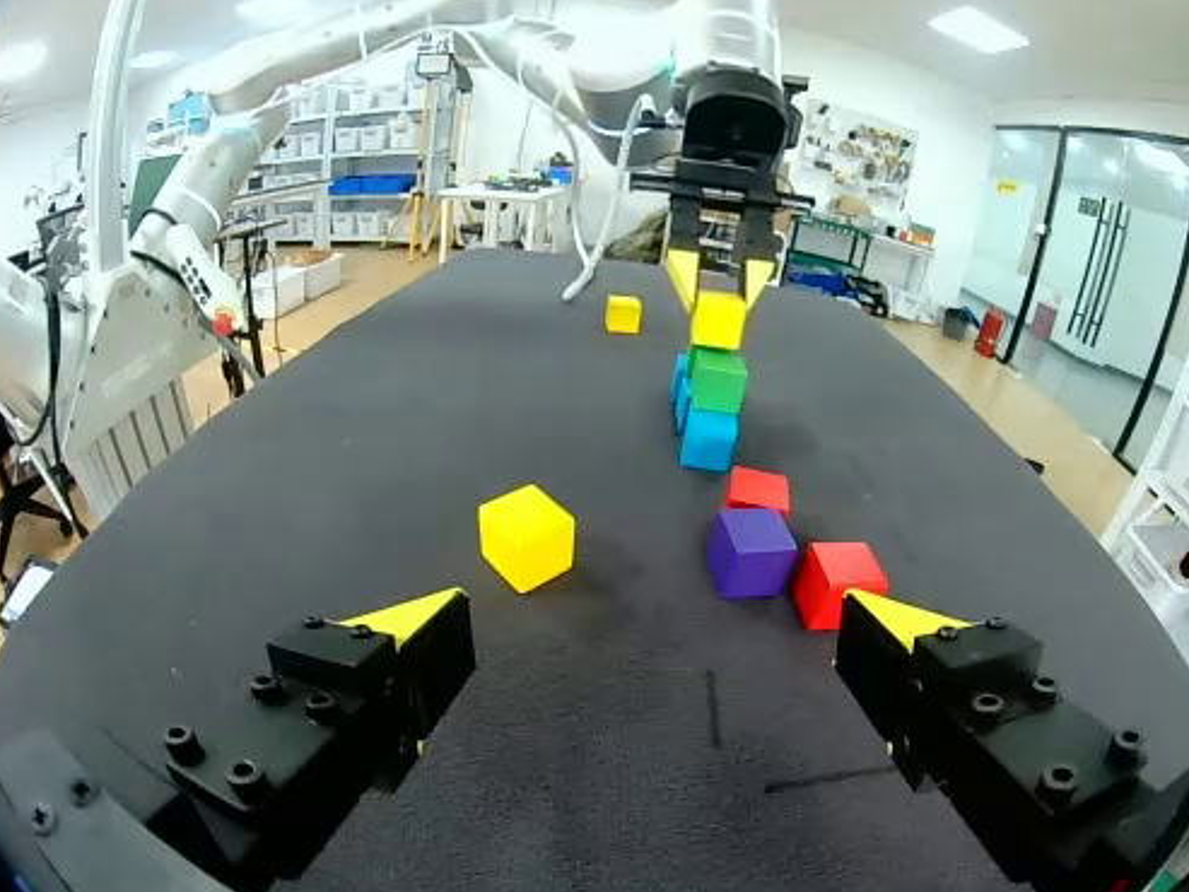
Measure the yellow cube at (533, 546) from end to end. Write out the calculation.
True span: about 4.3 cm
Opposite edges: (507, 494), (551, 583)
Span in the image = sqrt((551 - 507)^2 + (583 - 494)^2) = 99 px
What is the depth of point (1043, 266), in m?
3.52
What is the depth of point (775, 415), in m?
0.40
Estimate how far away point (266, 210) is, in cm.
339.9
